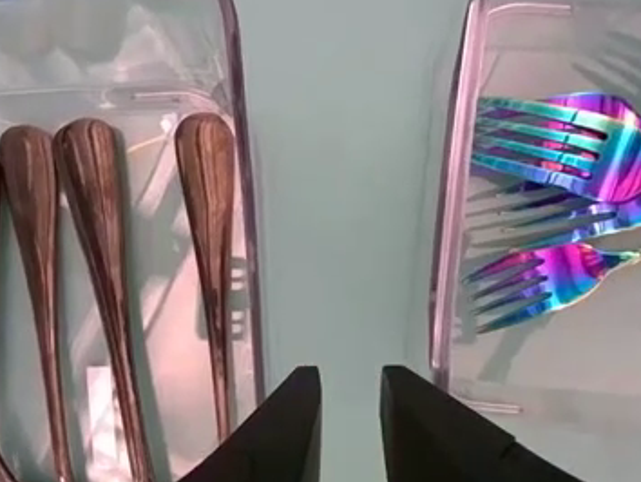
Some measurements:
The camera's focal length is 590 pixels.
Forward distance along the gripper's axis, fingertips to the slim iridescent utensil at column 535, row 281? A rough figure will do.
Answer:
9 centimetres along the approach axis.
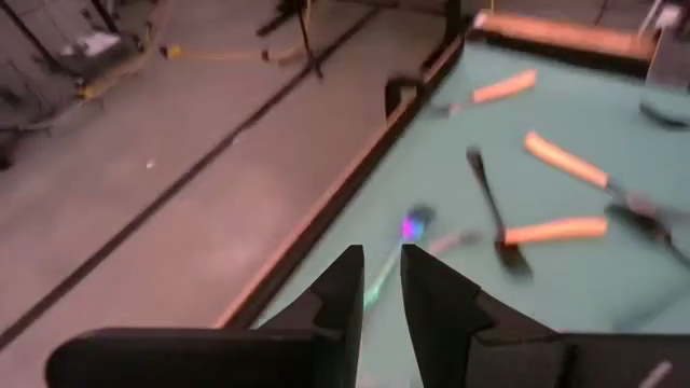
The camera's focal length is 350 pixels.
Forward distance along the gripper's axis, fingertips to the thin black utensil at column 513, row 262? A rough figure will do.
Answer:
24 centimetres along the approach axis.
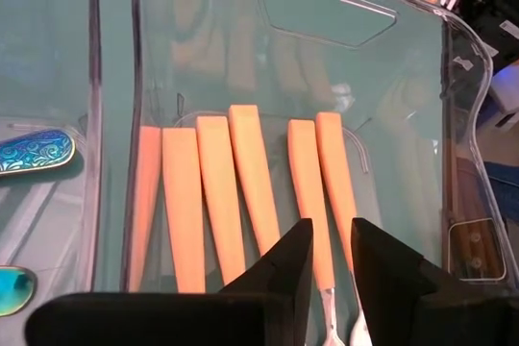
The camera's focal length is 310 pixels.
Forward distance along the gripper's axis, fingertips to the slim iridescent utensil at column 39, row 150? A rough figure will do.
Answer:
5 centimetres along the approach axis.
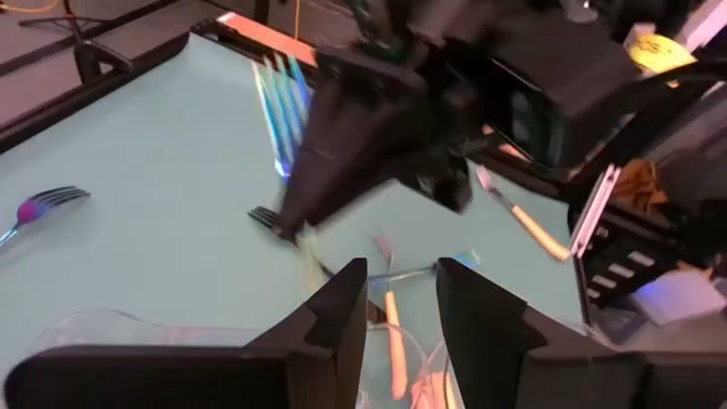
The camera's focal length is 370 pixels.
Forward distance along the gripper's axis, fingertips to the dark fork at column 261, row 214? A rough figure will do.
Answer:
32 centimetres along the approach axis.
